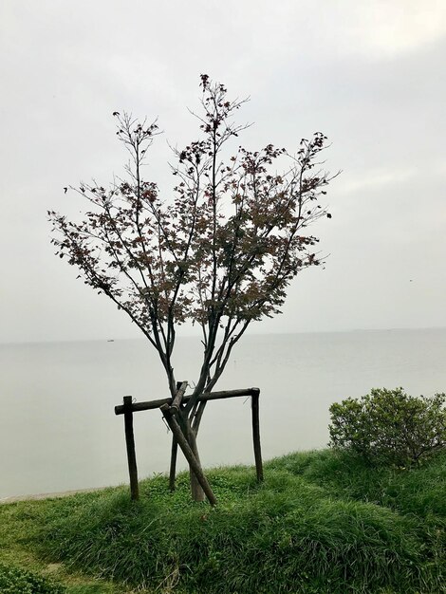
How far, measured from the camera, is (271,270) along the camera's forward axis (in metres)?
4.79

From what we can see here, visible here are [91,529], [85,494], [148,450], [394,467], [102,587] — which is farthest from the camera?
[148,450]

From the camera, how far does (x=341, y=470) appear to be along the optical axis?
497 centimetres

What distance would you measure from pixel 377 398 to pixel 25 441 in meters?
10.7

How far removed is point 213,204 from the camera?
4637 mm

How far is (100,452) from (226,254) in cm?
804

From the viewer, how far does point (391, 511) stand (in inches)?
152

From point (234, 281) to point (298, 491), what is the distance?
2.23m

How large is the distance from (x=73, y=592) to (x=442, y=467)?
3.70m

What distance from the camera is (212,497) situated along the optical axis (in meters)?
4.12

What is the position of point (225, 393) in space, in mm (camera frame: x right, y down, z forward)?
(27, 1085, 4809)

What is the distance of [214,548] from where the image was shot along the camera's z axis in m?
3.50

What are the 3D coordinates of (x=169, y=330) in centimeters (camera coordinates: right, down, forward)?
(-61, 38, 485)

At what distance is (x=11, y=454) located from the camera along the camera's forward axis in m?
11.0

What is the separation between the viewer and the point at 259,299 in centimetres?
459

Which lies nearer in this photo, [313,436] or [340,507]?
[340,507]

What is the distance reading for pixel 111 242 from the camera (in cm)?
476

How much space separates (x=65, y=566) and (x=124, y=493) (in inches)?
36.1

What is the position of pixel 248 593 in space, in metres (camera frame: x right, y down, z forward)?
(0.19, 2.22, 3.20)

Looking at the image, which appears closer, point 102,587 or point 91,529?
point 102,587

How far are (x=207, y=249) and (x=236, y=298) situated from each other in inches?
24.6

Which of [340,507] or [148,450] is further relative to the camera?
[148,450]

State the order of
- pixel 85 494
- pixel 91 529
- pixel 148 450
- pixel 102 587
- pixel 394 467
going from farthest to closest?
1. pixel 148 450
2. pixel 85 494
3. pixel 394 467
4. pixel 91 529
5. pixel 102 587
